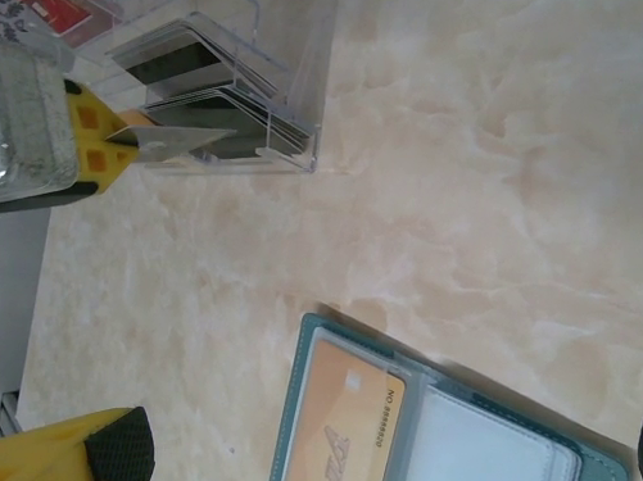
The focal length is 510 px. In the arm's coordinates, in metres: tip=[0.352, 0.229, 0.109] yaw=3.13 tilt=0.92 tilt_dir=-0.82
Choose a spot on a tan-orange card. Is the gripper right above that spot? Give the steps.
Tan-orange card: at (352, 398)
Going straight down, the gripper lands at: (594, 385)
Gap right in the picture ≈ -0.102 m
Gap up in the picture ≈ -0.012 m
Picture right, in the arm's axes = (cos(yaw), sin(yaw)) = (cos(3.13), sin(3.13)) = (-1.000, 0.012)
Picture up, in the arm's axes = (-sin(yaw), cos(yaw)) = (-0.012, -1.000)
Move = gap right × picture right + gap up × picture up = -0.102 × (-1.000, 0.012) + (-0.012) × (-0.012, -1.000) = (0.102, 0.011) m
Target = tip + move = (0.352, 0.229) + (0.102, 0.011) = (0.454, 0.240) m
Length of the move = √(0.102² + 0.011²) = 0.103 m
Lined up (within 0.02 m)? 0.103 ≥ 0.02, so no
